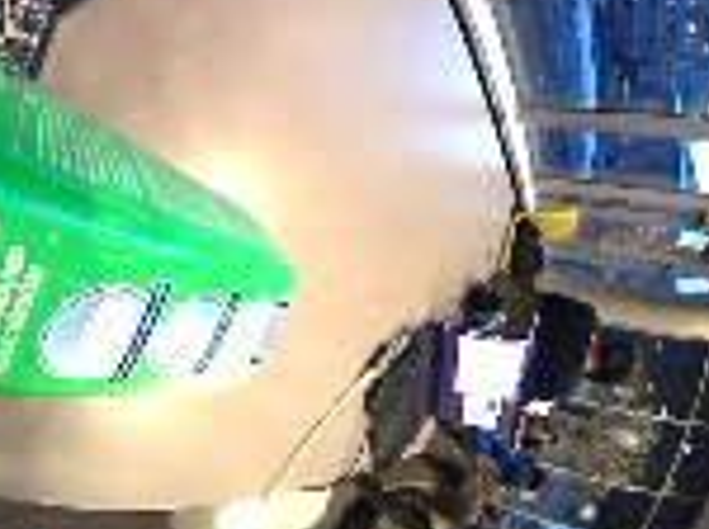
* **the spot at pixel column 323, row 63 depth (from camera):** 38 cm
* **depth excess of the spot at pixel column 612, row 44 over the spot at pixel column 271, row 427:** 163 cm
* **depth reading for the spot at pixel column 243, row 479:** 46 cm
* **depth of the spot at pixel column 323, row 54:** 38 cm
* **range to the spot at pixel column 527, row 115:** 259 cm
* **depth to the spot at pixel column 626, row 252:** 351 cm
